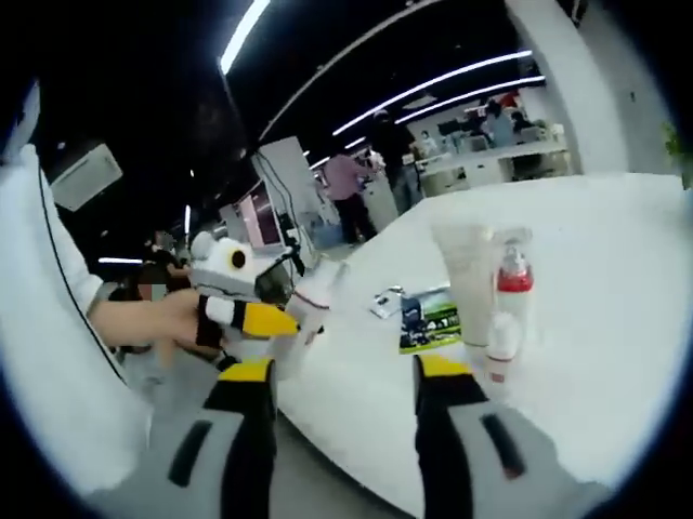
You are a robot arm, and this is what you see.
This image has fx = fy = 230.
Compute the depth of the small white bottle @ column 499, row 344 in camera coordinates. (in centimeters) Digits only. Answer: 14.7
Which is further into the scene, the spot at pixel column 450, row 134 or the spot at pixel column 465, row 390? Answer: spot at pixel column 450, row 134
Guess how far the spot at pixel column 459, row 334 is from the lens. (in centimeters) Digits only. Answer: 29.1
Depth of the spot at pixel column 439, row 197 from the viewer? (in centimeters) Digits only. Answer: 111.0
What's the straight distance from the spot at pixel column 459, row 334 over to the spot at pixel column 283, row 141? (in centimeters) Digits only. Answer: 520.4
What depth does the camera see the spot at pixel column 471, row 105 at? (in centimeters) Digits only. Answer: 377.0
